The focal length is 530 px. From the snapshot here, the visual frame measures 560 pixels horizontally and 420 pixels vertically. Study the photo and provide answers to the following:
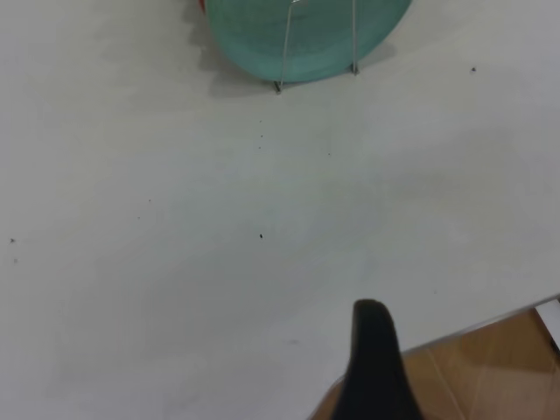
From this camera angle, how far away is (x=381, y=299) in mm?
419

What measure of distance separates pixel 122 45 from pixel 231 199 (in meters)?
0.21

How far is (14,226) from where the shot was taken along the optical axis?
1.466 feet

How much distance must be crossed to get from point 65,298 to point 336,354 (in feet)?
0.69

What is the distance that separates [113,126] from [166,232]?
12.4 cm

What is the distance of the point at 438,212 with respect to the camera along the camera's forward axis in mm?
457

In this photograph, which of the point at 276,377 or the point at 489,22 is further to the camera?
the point at 489,22

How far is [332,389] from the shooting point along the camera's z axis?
1.274ft

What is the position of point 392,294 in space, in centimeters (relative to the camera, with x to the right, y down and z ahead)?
(8.3, 6.1, 42.1)

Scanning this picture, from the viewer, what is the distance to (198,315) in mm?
411

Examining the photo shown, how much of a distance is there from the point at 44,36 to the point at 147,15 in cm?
10.6

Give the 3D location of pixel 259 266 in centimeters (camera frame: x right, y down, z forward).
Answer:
(-2.1, 4.1, 43.1)

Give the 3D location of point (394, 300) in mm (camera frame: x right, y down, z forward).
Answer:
(84, 66, 419)

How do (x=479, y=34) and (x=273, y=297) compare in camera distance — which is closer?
(x=273, y=297)

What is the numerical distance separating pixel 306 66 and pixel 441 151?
153 millimetres

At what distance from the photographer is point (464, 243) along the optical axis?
1.455 feet

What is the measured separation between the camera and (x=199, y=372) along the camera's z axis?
1.280 feet

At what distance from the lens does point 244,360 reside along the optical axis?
1.294 ft

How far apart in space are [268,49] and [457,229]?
23.8cm

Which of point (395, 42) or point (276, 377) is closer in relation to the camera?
point (276, 377)

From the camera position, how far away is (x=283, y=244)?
440 millimetres
